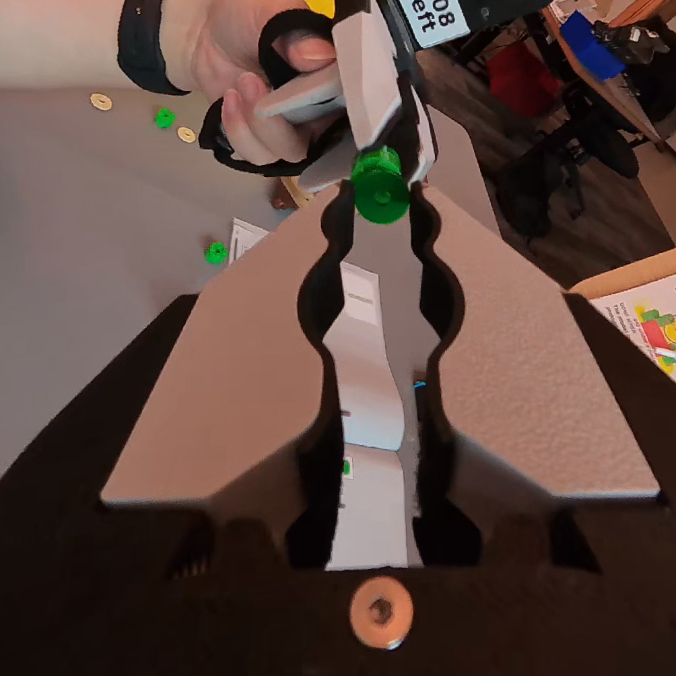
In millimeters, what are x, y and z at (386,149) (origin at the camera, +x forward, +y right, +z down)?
(159, 16, -59)

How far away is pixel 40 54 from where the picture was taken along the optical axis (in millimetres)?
303

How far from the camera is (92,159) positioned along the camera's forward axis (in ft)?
1.45

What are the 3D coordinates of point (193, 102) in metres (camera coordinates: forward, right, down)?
(0.537, -0.146, -0.246)

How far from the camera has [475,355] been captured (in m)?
0.08

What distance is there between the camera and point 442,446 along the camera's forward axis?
0.244 feet

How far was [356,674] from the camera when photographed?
0.05 metres

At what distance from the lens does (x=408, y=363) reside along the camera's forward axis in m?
0.58

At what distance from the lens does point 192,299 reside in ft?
0.32

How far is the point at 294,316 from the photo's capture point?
9.2cm

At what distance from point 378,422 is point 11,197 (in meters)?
0.33

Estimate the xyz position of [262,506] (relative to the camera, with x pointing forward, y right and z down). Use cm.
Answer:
(7.4, -0.9, 1.9)

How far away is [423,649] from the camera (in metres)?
0.05
